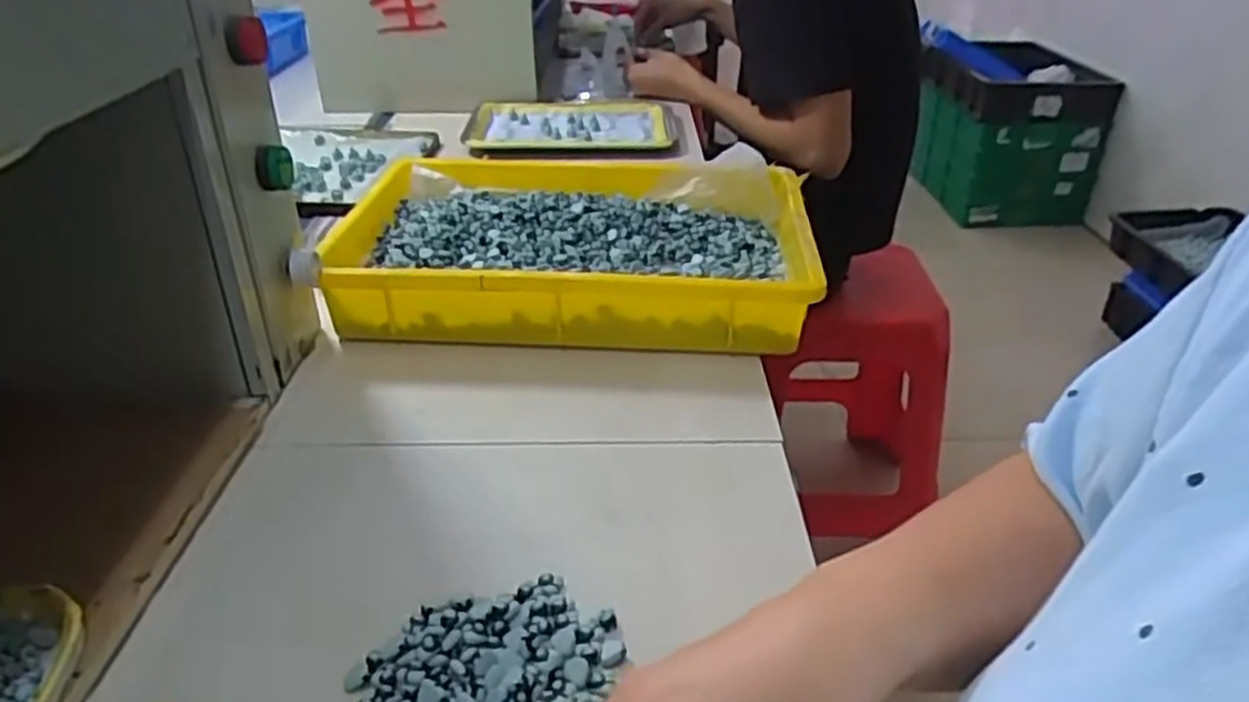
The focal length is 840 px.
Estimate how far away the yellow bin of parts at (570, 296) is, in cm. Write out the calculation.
Endpoints: (315, 248), (821, 264)
Actual size ~ 42.1 cm
Size in pixels = sqrt((821 - 315)**2 + (264 - 248)**2) = 506 px
Distance = focal length * actual size / size in pixels = 840 * 42.1 / 506 = 69.9 cm
